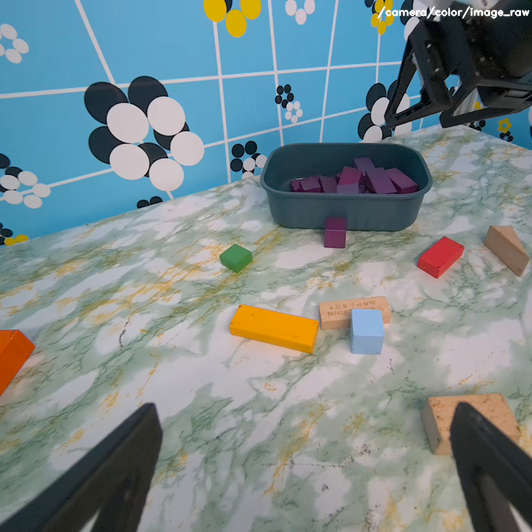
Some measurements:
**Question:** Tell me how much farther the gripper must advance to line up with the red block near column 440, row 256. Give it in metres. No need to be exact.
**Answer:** ~0.27 m.

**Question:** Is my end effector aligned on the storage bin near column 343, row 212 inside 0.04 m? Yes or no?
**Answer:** No.

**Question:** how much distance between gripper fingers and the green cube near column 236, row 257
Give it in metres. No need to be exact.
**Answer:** ~0.31 m.

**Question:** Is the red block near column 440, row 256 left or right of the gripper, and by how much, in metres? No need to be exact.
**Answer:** Right by 0.18 m.

